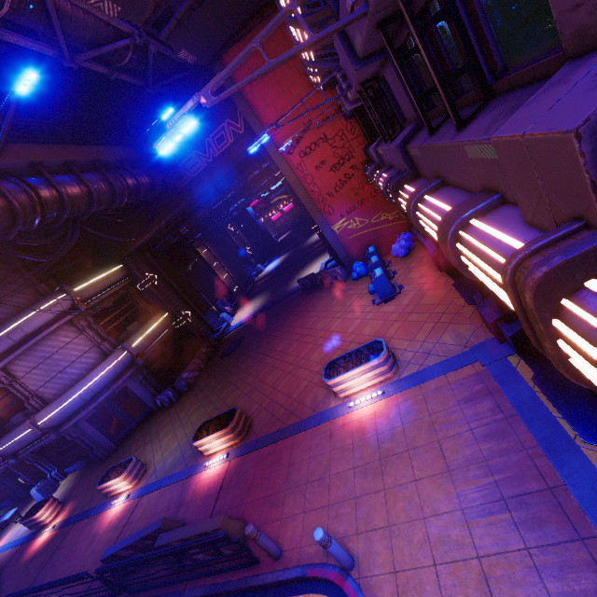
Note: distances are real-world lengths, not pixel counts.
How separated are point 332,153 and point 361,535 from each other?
49.5 feet

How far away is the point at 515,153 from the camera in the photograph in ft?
6.47

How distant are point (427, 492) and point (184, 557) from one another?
257 inches

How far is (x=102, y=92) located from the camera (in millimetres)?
17281

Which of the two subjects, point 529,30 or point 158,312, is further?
point 158,312

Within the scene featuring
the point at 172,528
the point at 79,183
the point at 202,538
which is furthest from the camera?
the point at 79,183

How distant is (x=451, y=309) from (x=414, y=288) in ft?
8.43

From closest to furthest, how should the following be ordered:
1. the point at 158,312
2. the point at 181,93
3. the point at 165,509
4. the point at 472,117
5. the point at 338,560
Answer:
1. the point at 472,117
2. the point at 338,560
3. the point at 165,509
4. the point at 181,93
5. the point at 158,312

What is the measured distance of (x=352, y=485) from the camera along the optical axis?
689 cm

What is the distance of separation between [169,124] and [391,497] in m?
7.80

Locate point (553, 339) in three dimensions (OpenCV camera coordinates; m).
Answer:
(1.51, 0.24, 1.77)

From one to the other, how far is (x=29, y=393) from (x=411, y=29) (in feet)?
74.4

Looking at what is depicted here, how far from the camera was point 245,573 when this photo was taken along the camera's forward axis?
6.75 metres

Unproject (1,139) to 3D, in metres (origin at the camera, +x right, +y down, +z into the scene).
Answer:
(-9.38, -5.02, 9.42)

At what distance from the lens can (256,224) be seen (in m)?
49.4

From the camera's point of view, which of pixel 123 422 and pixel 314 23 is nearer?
pixel 314 23

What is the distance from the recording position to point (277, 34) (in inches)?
521

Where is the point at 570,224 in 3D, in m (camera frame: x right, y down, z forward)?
(1.58, -0.43, 1.73)

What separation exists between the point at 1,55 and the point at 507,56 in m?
26.3

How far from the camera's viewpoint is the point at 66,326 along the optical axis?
57.4ft

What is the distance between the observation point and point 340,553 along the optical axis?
542cm

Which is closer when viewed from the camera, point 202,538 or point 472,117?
point 472,117

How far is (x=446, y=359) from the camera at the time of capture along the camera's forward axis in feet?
26.7
